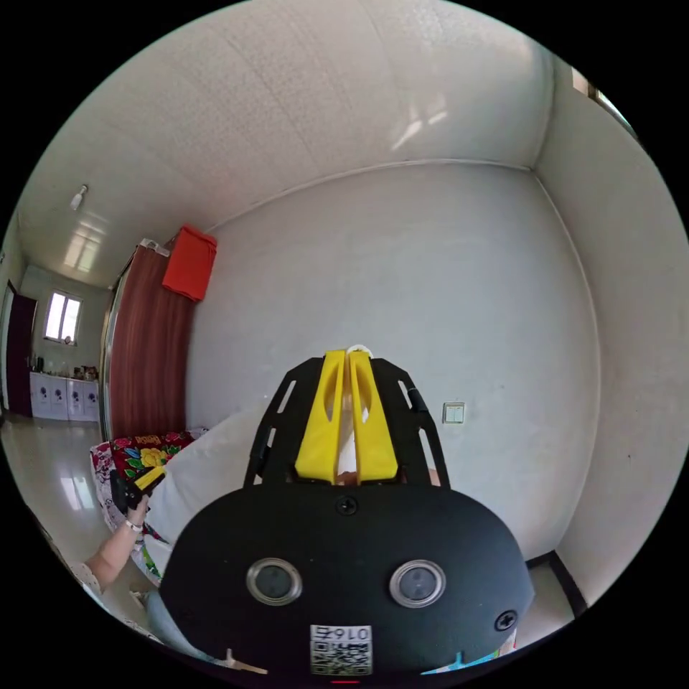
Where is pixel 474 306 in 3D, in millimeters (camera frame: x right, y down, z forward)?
(662, -229, 913)

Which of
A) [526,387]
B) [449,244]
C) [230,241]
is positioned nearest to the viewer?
[526,387]

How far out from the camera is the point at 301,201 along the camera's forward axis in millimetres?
1328

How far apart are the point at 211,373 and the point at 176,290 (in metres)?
0.77

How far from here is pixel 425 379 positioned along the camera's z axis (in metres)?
0.95

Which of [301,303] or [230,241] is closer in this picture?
[301,303]

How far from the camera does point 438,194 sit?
1023 millimetres

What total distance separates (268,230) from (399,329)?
1.28m

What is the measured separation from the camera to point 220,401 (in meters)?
1.32

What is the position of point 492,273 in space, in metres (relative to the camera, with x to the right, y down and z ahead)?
(0.810, -0.430, 0.898)

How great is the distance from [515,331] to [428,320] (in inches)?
19.49

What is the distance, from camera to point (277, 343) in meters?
1.22

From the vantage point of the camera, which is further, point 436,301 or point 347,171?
point 347,171

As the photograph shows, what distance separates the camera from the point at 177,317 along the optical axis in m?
1.35

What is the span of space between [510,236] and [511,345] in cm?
69.5

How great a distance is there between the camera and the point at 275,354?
3.976ft

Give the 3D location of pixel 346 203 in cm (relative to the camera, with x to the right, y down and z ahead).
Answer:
(-0.2, -103.2, 120.0)

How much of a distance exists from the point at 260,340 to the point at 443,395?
1130mm

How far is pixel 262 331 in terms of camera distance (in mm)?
1260

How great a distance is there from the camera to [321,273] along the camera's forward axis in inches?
46.39

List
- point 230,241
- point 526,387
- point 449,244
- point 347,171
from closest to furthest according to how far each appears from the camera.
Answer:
point 526,387
point 449,244
point 347,171
point 230,241

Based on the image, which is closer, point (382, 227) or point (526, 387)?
point (526, 387)

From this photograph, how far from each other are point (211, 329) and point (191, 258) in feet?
2.27
